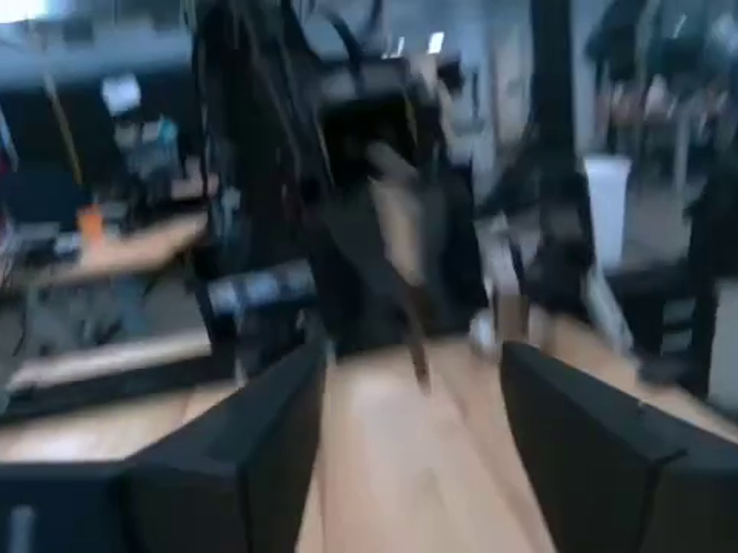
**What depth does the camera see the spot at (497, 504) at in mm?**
About 360mm

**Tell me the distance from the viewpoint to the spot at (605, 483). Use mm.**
About 68mm

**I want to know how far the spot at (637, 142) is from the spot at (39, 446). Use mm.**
About 4503mm

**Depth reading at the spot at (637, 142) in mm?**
About 4024mm

